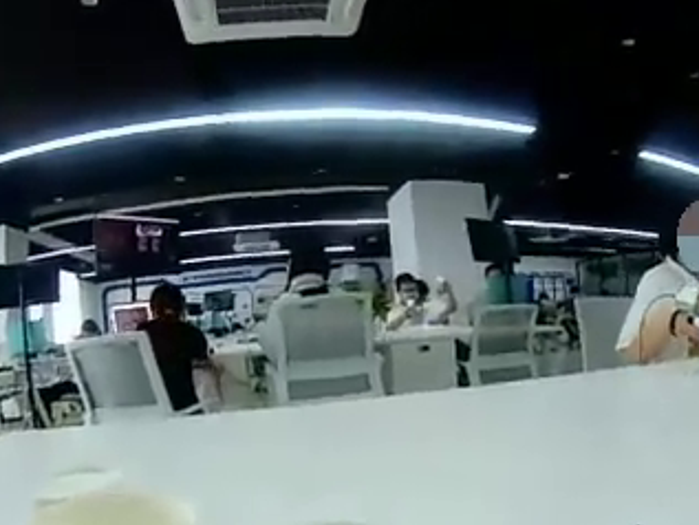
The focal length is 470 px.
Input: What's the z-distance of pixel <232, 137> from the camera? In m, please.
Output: 4.34
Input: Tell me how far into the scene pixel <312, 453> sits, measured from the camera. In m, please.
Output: 0.47
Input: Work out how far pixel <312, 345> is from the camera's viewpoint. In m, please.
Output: 2.12
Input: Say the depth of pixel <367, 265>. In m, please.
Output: 5.62
